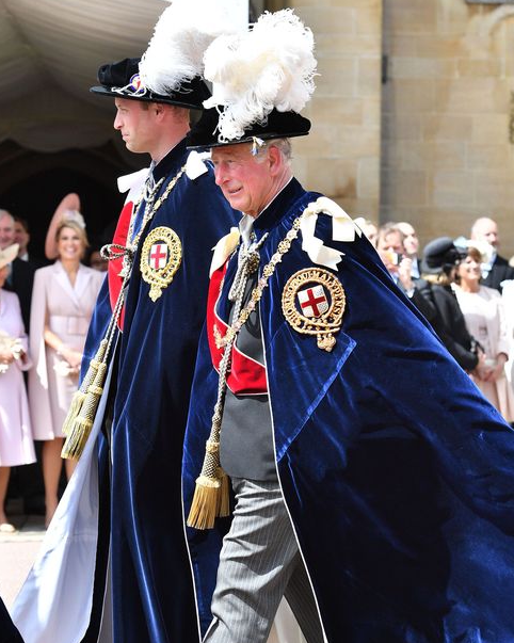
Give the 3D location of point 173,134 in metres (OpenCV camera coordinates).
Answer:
(-0.27, -0.59, 4.21)

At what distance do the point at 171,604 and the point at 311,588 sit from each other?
623mm

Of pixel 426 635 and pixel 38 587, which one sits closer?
pixel 426 635

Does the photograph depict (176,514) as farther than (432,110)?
No

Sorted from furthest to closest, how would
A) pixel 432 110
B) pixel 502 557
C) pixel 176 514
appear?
pixel 432 110 > pixel 176 514 > pixel 502 557

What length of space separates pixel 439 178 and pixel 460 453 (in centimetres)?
996

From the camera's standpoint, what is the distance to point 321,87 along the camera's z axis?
1127cm

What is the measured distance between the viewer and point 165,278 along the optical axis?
4.03m

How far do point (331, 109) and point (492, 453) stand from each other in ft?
27.2

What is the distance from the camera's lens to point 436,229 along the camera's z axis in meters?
12.8

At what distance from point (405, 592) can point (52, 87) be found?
9.39 metres

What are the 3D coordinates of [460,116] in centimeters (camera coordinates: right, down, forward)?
(198, -200, 1292)

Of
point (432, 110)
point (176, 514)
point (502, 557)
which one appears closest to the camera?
point (502, 557)

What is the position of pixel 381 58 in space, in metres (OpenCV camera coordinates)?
(1.10, -2.34, 11.75)

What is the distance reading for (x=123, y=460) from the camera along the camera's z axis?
392 cm

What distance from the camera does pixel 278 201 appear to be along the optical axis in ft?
11.4

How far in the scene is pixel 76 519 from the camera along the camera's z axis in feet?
13.7

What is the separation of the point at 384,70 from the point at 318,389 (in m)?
9.94

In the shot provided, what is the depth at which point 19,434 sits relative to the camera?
7.61 m

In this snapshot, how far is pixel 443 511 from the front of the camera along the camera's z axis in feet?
10.6

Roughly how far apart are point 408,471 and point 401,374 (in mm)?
239

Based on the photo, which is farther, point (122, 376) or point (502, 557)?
point (122, 376)

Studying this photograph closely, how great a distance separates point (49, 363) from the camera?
25.4 ft
